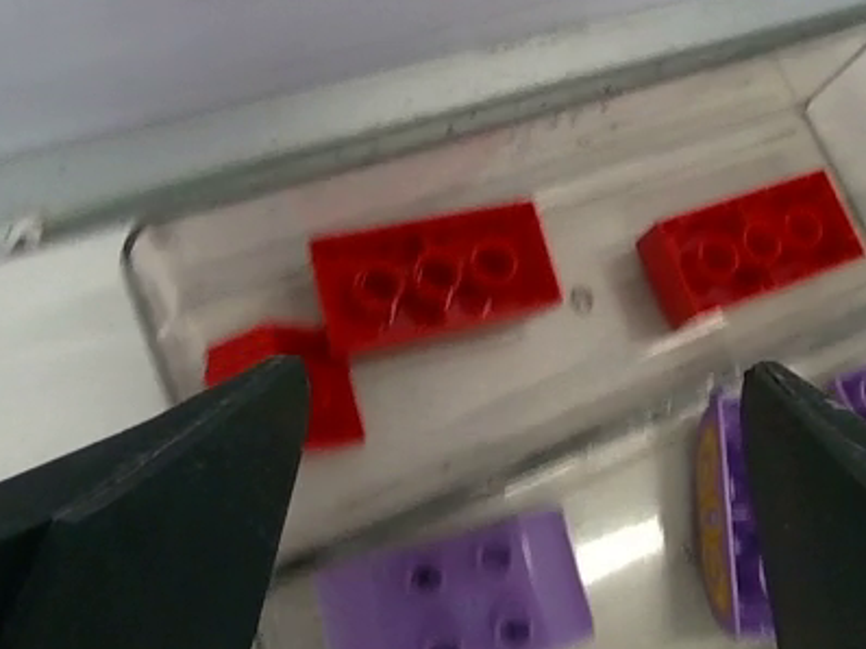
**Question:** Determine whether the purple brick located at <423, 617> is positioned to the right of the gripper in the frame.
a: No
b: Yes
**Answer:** a

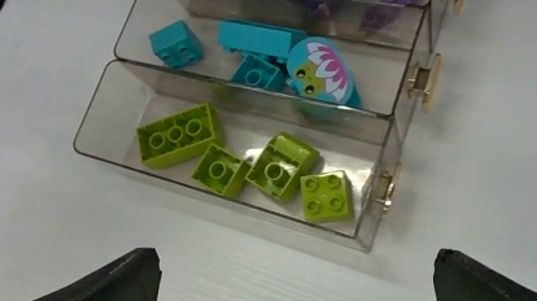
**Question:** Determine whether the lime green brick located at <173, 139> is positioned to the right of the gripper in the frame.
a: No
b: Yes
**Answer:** a

